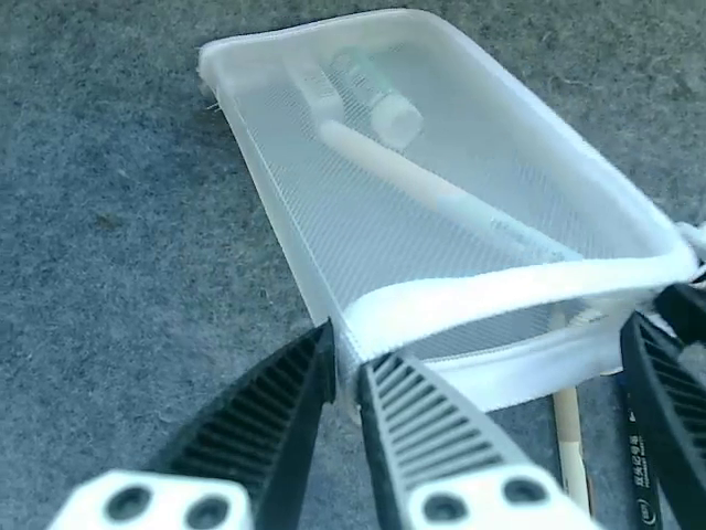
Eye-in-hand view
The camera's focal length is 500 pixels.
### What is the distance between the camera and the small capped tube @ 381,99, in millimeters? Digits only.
260

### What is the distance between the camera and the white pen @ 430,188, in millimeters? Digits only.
235

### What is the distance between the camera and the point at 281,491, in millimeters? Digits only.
88

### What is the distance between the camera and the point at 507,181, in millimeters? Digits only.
232

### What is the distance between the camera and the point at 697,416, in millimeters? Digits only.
105

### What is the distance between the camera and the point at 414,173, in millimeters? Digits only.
241

